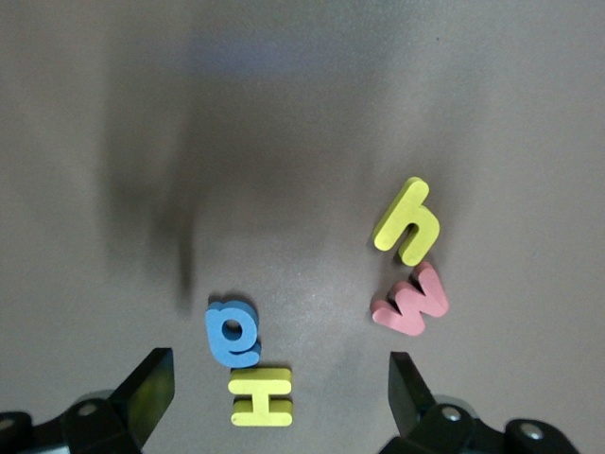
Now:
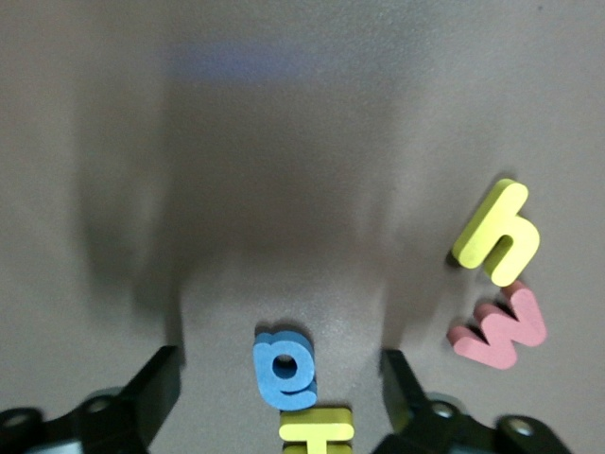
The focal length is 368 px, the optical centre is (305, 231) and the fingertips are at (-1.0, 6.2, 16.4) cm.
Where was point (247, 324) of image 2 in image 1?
[202, 294]
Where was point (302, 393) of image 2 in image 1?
[246, 353]
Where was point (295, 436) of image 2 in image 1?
[242, 390]
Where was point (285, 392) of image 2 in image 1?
[233, 352]
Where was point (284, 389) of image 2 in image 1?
[231, 349]
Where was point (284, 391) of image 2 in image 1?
[232, 351]
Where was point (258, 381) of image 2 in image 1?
[210, 342]
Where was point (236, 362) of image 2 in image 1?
[192, 326]
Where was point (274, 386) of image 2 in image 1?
[223, 346]
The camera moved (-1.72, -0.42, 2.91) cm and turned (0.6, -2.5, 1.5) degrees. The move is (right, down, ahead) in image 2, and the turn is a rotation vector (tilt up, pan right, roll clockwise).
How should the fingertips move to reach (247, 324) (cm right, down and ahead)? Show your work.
Same point in image 1: (202, 294)
Lens distortion: small
Without the rotation = (202, 294) rotated by (-0.6, 2.5, -1.5) degrees = (221, 300)
Shift in x = 221 - 247 = -26 px
Pixels from centre = 221 - 305 = -84 px
Depth = (focal length * move right - pixels from centre * move ahead) / shift = (368 * (-1.72) - (-84) * 2.91) / (-26) = (-632.96 - (-244.44)) / (-26) = -388.52 / (-26) = 14.9 cm
Right of the camera = (x - centre x) * depth / focal length = (247 - 305) * 14.9 / 368 = -2.3 cm
Down from the camera = (y - centre y) * depth / focal length = (324 - 231) * 14.9 / 368 = 3.8 cm
From the fingertips = (right, down, depth) - fingertips = (-2.3, 3.8, 14.9) - (-1.0, 6.2, 16.4) = (-1.3, -2.4, -1.5) cm
Would closing now pinch that exact spot? no
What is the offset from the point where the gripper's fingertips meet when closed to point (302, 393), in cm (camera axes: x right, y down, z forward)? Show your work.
Same point in image 1: (246, 353)
Lens distortion: small
Without the rotation = (246, 353) rotated by (-0.6, 2.5, -1.5) degrees = (265, 358)
Shift in x = 265 - 302 = -37 px
Pixels from centre = 265 - 305 = -40 px
Depth = (focal length * move right - pixels from centre * move ahead) / shift = (368 * (-1.72) - (-40) * 2.91) / (-37) = (-632.96 - (-116.4)) / (-37) = -516.56 / (-37) = 14.0 cm
Right of the camera = (x - centre x) * depth / focal length = (302 - 305) * 14.0 / 368 = -0.1 cm
Down from the camera = (y - centre y) * depth / focal length = (393 - 231) * 14.0 / 368 = 6.2 cm
From the fingertips = (right, down, depth) - fingertips = (-0.1, 6.2, 14.0) - (-1.0, 6.2, 16.4) = (0.9, 0.0, -2.4) cm
Would closing now pinch that exact spot? yes
